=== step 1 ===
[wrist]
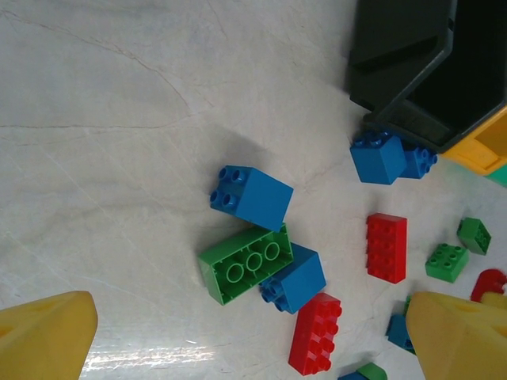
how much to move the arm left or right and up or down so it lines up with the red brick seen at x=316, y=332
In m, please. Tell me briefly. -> I'd say 0.057 metres right and 0.150 metres down.
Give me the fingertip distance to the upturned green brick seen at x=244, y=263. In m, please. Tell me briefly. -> The gap is 0.116 metres.
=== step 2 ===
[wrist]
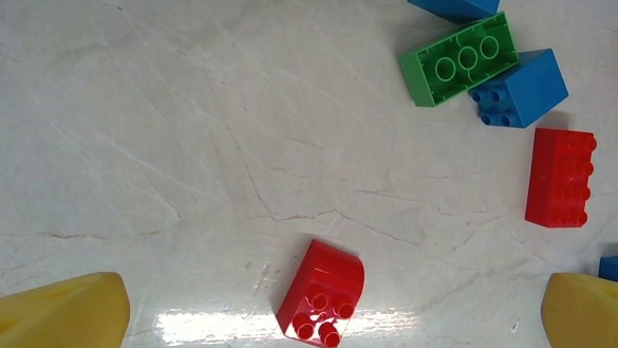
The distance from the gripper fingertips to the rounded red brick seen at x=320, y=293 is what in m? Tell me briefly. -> The fingertips are 0.124 metres from the rounded red brick seen at x=320, y=293.
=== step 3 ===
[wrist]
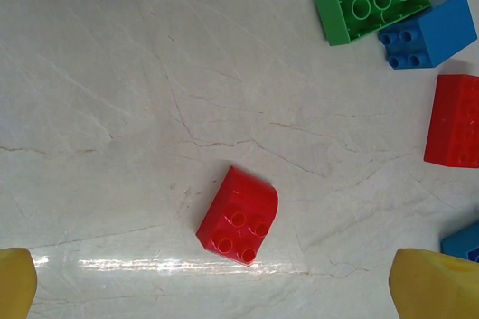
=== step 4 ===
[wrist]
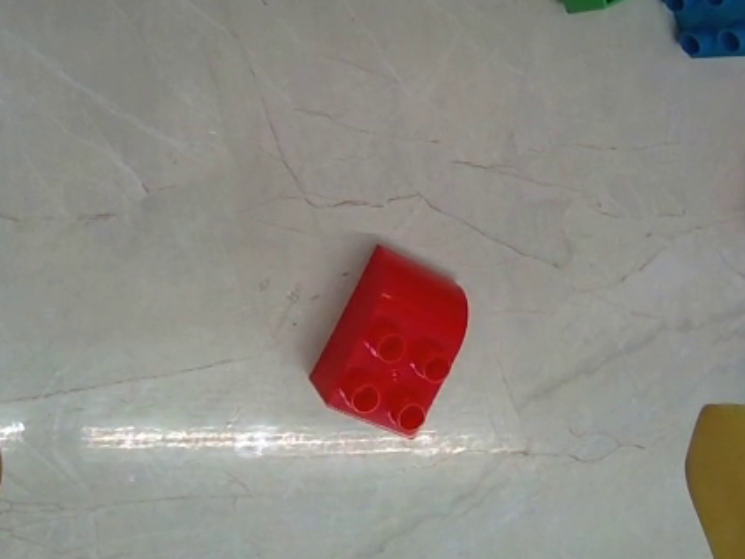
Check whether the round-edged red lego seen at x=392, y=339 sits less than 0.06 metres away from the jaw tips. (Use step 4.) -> No
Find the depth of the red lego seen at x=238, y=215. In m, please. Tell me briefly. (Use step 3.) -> Close to 0.196 metres.
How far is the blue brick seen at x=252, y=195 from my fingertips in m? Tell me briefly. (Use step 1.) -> roughly 0.104 metres
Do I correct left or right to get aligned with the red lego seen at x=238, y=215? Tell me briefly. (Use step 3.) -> Right, as far as I can tell.
